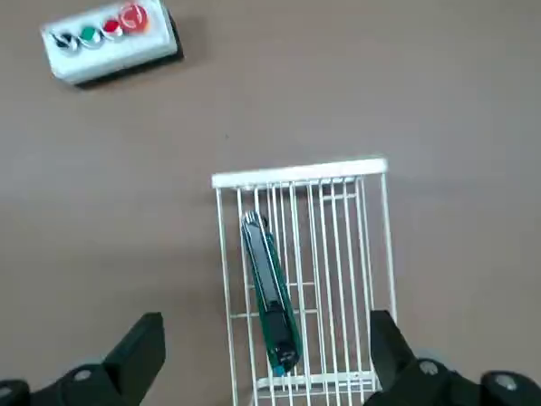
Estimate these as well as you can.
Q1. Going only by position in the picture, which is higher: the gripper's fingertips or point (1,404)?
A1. the gripper's fingertips

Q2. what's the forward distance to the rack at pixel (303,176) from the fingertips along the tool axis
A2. 19.9 cm

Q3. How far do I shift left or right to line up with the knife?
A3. left: 1.6 cm

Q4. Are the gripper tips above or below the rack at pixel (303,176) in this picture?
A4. below

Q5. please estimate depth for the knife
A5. 42.2 cm

